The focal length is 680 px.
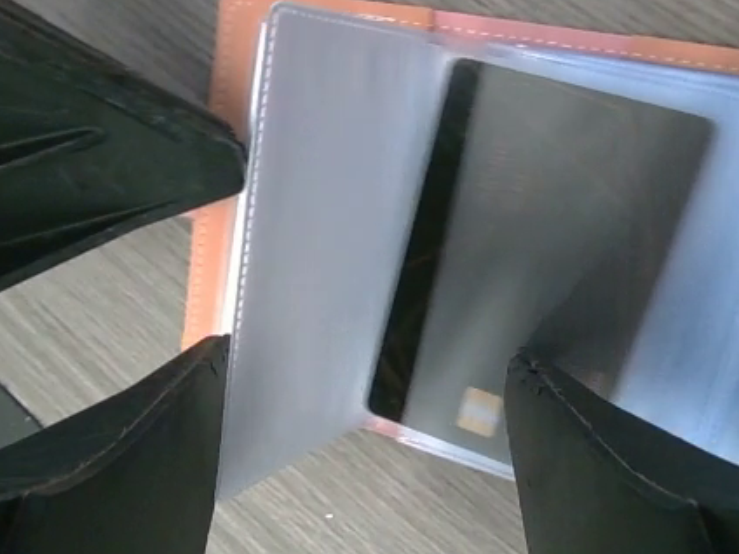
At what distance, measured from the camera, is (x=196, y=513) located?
0.121 m

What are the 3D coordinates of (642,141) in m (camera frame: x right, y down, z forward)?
(0.056, -0.028, 0.139)

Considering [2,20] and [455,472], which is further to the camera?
[455,472]

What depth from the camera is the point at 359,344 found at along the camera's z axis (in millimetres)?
168

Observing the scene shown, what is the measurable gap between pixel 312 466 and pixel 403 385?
4.1 centimetres

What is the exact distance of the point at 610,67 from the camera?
0.456 feet

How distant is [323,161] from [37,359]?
6.02 inches

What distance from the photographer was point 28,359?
0.772 feet

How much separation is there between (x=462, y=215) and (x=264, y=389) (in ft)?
0.195

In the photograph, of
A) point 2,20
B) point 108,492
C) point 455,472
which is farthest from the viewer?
point 455,472

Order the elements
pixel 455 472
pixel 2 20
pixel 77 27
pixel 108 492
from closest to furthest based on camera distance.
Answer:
pixel 108 492, pixel 2 20, pixel 455 472, pixel 77 27

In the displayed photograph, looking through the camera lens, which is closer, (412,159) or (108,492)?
(108,492)

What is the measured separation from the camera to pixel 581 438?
93mm

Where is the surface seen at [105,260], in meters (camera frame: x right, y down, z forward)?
(-0.081, -0.005, 0.211)

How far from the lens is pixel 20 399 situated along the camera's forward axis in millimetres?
242

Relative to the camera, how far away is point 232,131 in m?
0.172

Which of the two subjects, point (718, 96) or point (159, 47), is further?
point (159, 47)

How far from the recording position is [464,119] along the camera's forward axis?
0.153 metres

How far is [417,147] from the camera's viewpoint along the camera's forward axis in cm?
15.6

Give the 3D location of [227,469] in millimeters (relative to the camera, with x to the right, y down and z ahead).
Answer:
(-29, 39, 139)

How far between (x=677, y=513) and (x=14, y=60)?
0.426 ft

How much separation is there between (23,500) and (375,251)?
10.6cm

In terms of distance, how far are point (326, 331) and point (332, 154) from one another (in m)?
0.041
